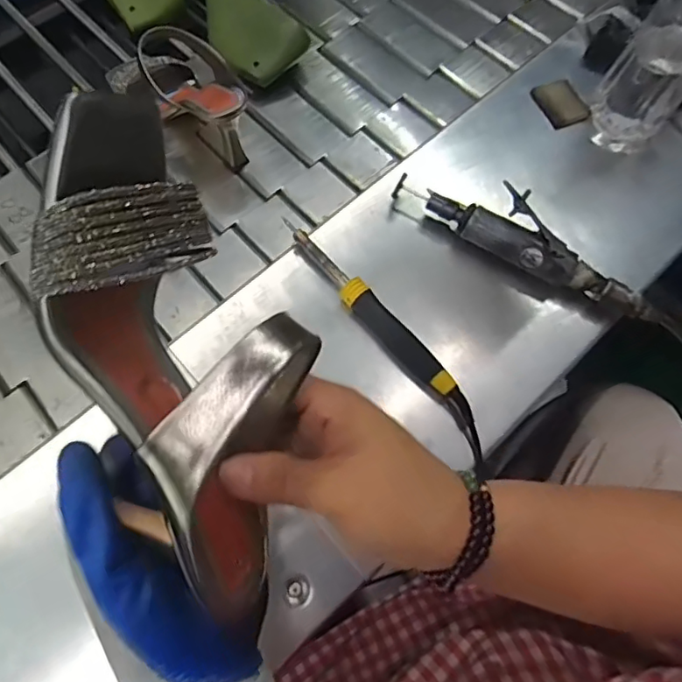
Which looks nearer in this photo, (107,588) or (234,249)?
(107,588)

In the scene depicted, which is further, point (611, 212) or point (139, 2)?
point (139, 2)

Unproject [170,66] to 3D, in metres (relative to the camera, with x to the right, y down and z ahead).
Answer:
(-0.204, -0.327, 0.618)

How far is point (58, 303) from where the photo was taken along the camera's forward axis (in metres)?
0.220

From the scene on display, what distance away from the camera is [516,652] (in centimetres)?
47.3

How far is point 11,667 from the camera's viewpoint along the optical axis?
452mm

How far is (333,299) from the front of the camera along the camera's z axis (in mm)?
492

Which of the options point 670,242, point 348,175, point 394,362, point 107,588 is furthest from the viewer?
point 348,175

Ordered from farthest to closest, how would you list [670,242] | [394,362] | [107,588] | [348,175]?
[348,175] > [670,242] > [394,362] > [107,588]

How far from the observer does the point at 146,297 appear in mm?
265

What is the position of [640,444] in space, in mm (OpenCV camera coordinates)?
(272, 92, 553)

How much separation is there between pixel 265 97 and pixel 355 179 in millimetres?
165

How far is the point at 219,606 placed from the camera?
238 millimetres

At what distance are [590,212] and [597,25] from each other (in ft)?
0.803

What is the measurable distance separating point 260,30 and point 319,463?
0.548 meters

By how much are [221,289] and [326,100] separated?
0.266m

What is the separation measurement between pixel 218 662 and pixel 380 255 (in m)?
0.355

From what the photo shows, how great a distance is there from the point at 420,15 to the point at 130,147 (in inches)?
24.68

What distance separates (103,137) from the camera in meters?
0.223

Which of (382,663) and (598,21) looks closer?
(382,663)

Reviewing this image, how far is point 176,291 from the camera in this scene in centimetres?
53.9

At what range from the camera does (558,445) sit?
0.609m

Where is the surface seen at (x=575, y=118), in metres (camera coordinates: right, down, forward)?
(0.240, -0.234, 0.588)
